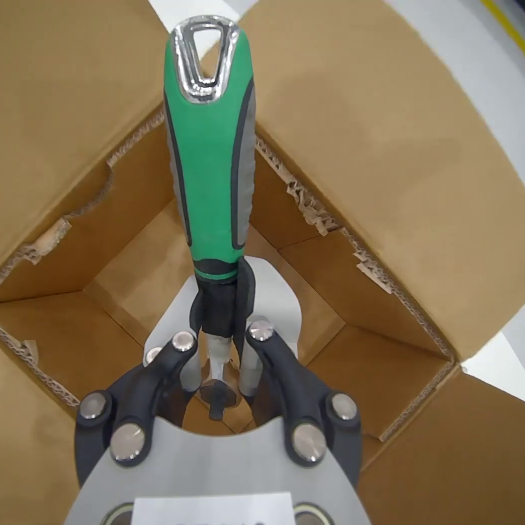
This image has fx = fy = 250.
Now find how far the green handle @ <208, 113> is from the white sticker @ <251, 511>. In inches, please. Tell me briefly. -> About 3.6 in.
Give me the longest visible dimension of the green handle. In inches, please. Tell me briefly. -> 3.3 in.
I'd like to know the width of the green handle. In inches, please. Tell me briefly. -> About 1.0 in across.
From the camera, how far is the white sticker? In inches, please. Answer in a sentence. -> The white sticker sits about 1.9 in away.
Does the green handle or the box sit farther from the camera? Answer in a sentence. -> The box is the farther one.
